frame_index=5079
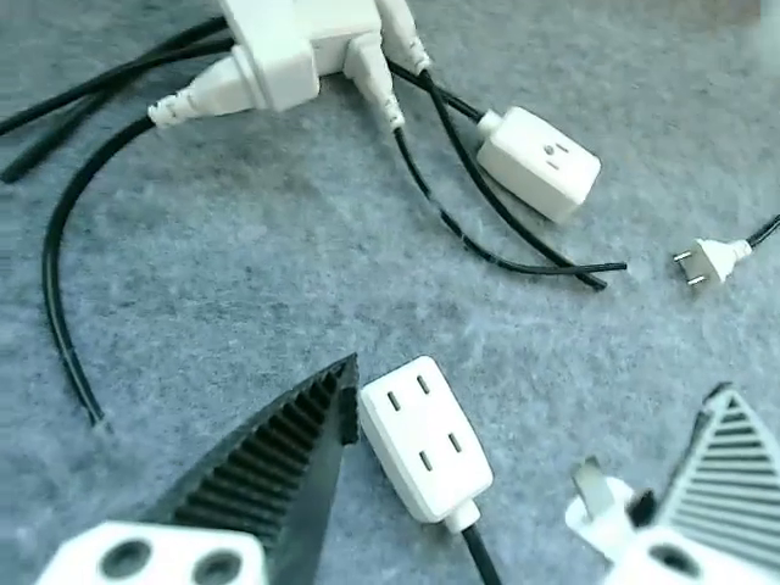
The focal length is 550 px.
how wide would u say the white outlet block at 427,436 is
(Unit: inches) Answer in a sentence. The width of the white outlet block at 427,436 is 1.3 inches.
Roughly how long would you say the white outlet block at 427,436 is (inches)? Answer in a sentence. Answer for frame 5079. Tip to tip, the white outlet block at 427,436 measures about 2.2 inches.
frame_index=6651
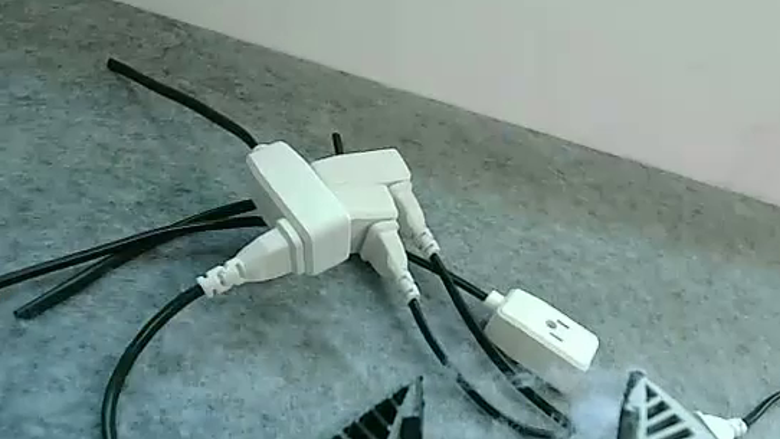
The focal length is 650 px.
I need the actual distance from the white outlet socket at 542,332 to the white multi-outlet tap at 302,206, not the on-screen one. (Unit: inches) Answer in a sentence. The straight-line distance between the white outlet socket at 542,332 and the white multi-outlet tap at 302,206 is 4.6 inches.
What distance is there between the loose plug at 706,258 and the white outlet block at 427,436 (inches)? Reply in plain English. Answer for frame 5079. Straight-line distance, the loose plug at 706,258 to the white outlet block at 427,436: 6.4 inches.
